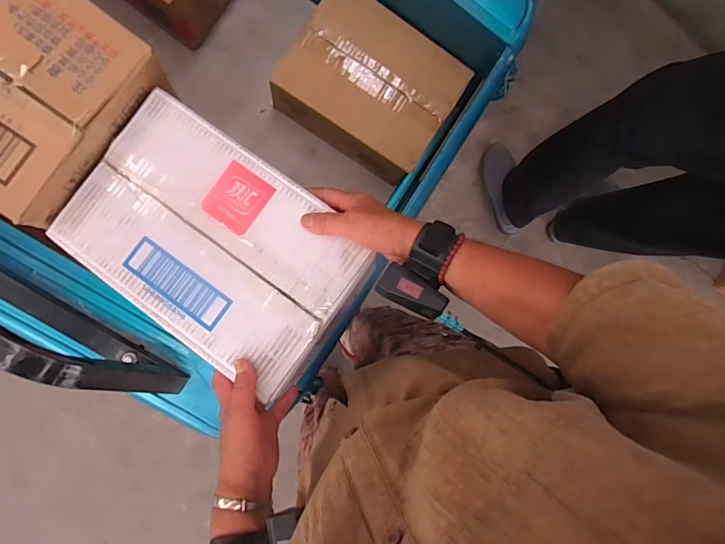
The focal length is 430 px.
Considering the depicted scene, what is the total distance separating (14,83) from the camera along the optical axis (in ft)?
1.38

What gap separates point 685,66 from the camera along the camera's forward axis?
739 mm

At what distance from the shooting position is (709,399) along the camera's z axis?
20.1 cm

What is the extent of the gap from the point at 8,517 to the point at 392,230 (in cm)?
133.9

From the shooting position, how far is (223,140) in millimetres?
479

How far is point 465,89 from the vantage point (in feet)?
2.36

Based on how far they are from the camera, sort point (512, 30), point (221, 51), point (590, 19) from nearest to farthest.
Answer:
point (512, 30) < point (221, 51) < point (590, 19)

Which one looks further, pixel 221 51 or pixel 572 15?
pixel 572 15

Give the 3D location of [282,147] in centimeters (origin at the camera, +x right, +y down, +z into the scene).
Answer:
(-15.5, -23.9, 81.4)

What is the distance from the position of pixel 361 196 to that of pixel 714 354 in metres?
0.33

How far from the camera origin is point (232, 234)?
46.7cm

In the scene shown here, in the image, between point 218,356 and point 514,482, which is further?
point 218,356

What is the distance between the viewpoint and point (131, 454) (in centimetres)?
109.0

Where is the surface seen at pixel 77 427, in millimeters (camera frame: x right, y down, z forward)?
(-740, 403, 1076)

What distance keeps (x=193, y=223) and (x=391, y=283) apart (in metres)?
0.23

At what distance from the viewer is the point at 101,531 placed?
42.47 inches

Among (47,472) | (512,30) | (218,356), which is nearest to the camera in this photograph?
(218,356)

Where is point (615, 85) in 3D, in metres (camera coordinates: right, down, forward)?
(0.696, -0.514, 1.202)

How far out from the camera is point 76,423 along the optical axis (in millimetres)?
1074

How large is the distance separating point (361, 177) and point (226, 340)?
491 mm

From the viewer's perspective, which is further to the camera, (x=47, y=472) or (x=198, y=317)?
(x=47, y=472)

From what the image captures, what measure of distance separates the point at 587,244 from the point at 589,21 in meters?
0.63

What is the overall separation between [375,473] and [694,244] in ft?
3.11
